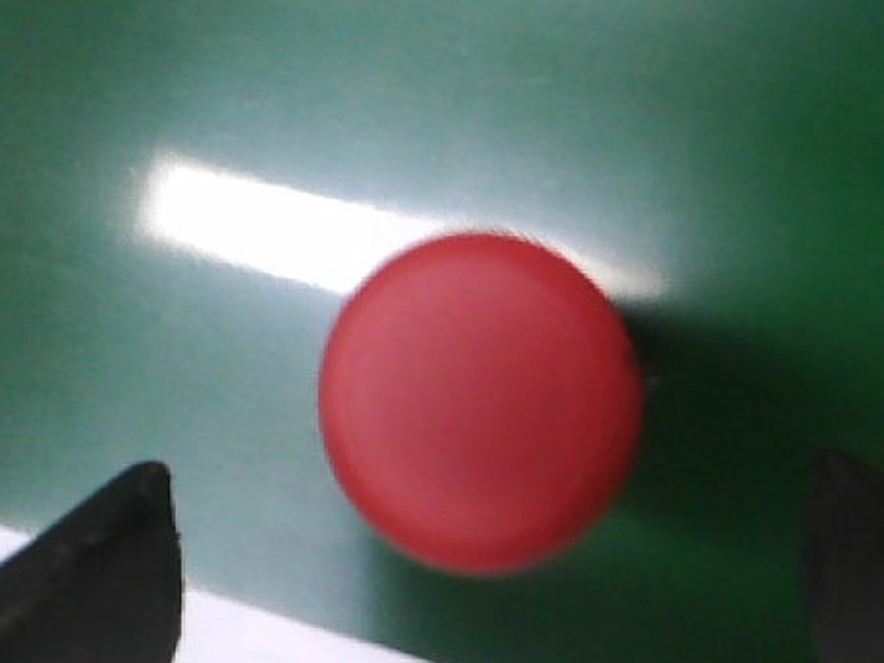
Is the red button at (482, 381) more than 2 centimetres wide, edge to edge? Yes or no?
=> Yes.
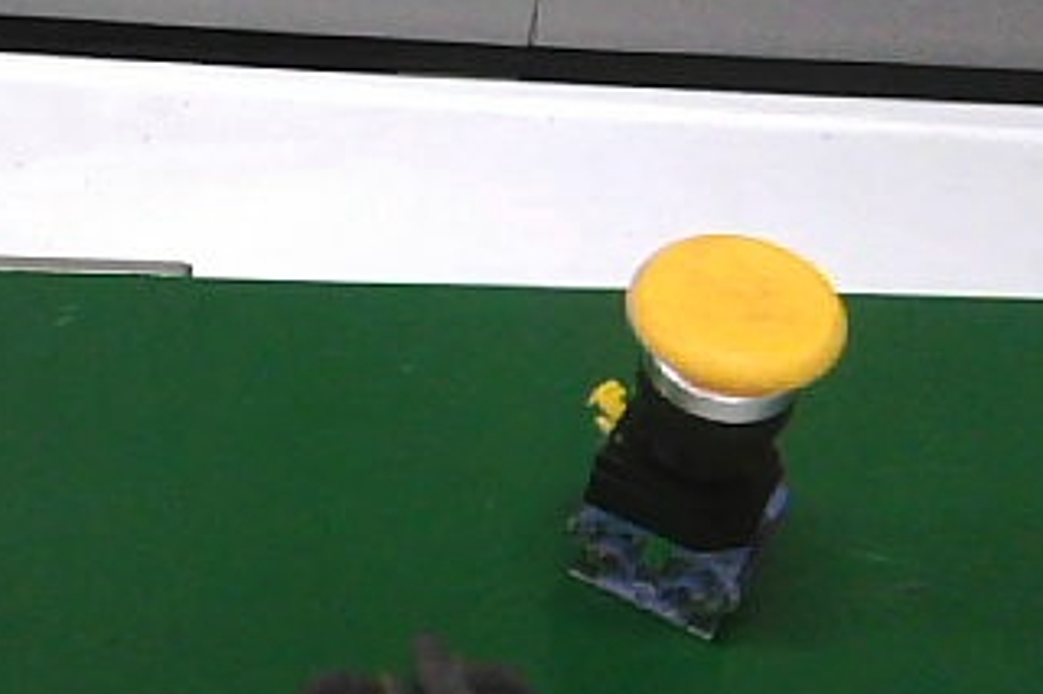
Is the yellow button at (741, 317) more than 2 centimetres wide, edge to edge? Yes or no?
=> Yes.
